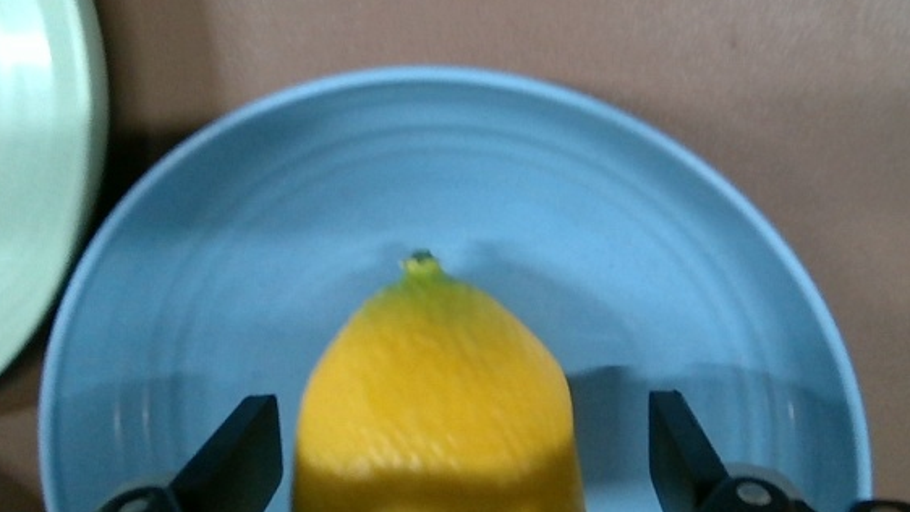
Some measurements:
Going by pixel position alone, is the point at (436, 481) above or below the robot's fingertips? Below
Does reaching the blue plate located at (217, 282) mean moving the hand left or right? Left
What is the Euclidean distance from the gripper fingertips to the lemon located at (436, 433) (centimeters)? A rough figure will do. 5 cm
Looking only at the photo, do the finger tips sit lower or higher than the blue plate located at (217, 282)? Lower
